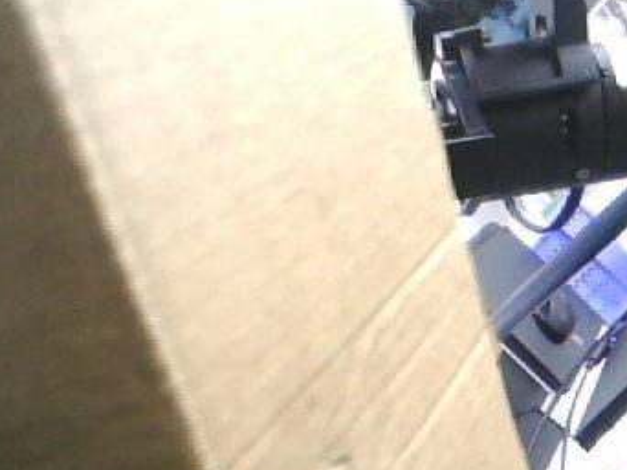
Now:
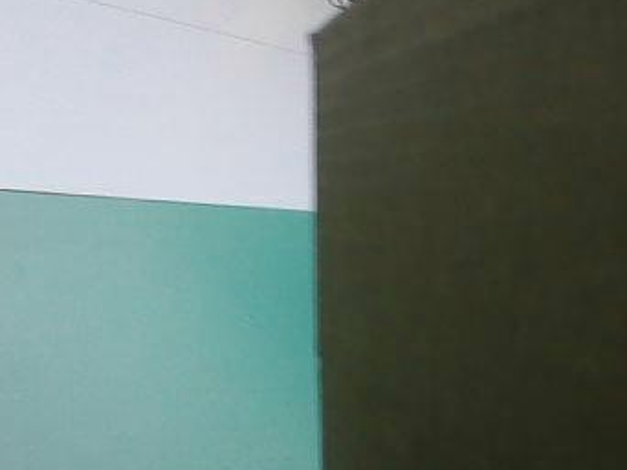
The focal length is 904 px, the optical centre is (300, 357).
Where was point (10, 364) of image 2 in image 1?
out of view
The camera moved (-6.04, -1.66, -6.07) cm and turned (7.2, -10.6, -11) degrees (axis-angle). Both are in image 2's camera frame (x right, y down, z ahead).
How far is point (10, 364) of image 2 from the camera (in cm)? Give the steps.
Same point in image 1: out of view, so can't triangulate
Depth ≈ 60.0 cm
